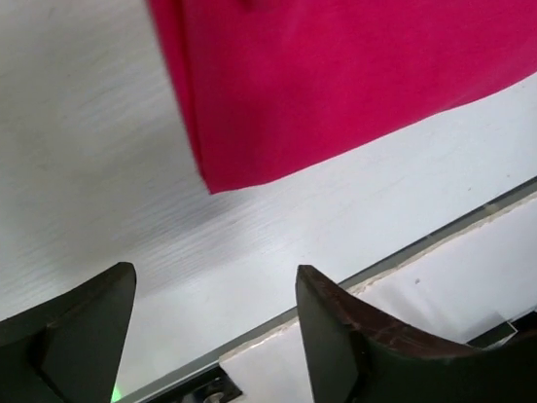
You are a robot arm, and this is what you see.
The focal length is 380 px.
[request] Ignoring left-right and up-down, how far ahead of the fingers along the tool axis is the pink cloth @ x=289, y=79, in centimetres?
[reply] 4.8 centimetres.
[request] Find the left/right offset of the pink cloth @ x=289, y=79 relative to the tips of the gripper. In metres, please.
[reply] 0.028 metres right.
